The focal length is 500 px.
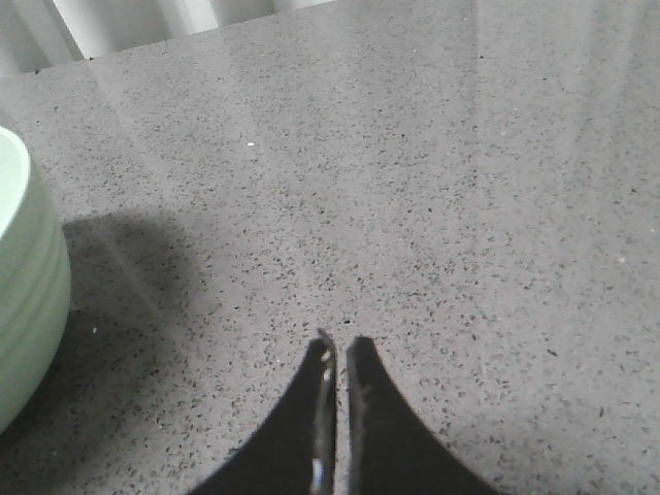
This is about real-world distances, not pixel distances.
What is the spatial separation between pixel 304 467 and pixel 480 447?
144 mm

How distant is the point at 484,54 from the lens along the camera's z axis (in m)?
0.402

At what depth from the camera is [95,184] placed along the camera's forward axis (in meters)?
0.377

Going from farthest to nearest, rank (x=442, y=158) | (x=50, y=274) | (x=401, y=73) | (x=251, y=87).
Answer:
(x=251, y=87) → (x=401, y=73) → (x=442, y=158) → (x=50, y=274)

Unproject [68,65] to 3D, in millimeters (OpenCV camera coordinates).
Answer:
(-294, -190, 565)

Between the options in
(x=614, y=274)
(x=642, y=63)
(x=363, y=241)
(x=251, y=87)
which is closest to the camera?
(x=614, y=274)

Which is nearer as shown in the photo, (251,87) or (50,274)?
(50,274)

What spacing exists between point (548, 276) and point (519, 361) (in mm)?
49

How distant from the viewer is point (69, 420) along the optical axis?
23.3cm

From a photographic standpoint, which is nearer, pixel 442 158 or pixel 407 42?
pixel 442 158

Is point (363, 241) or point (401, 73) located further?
point (401, 73)

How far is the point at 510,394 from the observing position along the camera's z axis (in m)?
0.202

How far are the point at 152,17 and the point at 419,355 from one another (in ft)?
1.687

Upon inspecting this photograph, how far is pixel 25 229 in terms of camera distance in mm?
190

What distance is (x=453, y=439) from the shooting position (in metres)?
0.194

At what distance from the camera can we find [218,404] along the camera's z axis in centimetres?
22.4

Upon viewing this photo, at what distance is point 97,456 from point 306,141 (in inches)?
9.19

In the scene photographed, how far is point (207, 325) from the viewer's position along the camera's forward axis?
25.8 cm

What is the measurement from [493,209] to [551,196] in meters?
0.032

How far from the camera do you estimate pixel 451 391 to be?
0.207 metres

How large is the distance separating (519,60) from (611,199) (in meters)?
0.165

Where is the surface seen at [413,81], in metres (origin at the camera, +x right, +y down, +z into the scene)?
(0.061, -0.121, 0.395)

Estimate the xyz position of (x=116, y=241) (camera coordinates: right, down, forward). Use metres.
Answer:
(-0.138, 0.003, 0.322)
